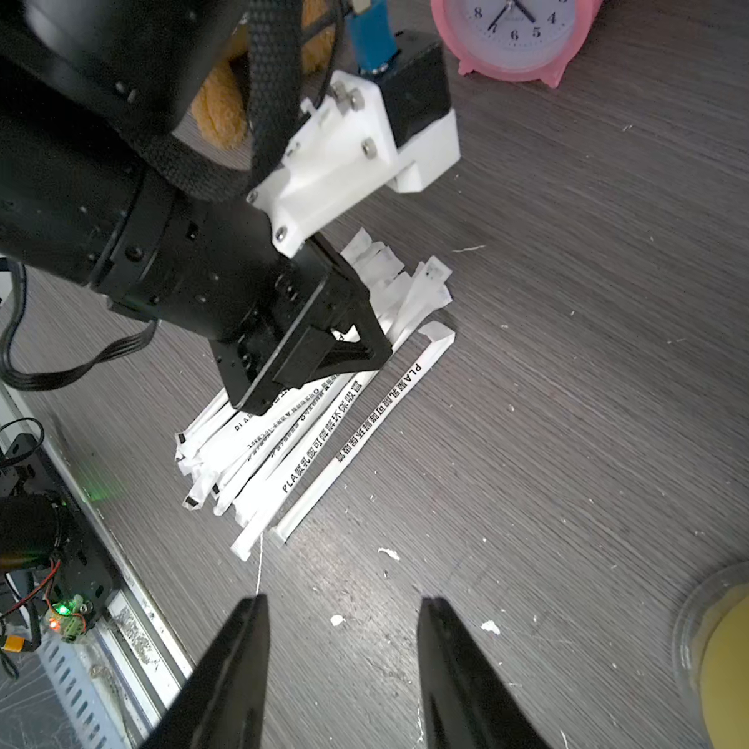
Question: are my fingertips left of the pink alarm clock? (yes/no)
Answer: yes

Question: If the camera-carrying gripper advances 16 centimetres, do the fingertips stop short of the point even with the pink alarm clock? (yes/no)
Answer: yes

